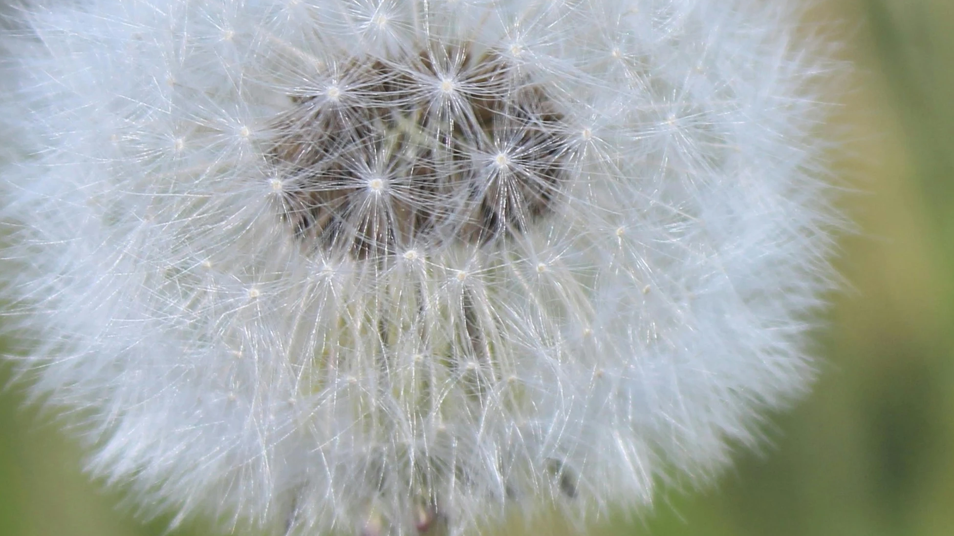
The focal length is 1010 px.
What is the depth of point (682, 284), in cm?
5.6
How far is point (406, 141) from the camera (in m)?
0.051
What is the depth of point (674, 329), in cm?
5.6
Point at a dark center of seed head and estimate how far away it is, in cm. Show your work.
Location: (418, 154)
Endpoints: (276, 174), (565, 134)
Size in pixels = sqrt((565 - 276)^2 + (174 - 134)^2) = 292 px
Actual size ≈ 1.5 cm
Depth = focal length * actual size / size in pixels = 1010 * 1.5 / 292 = 5.2 cm
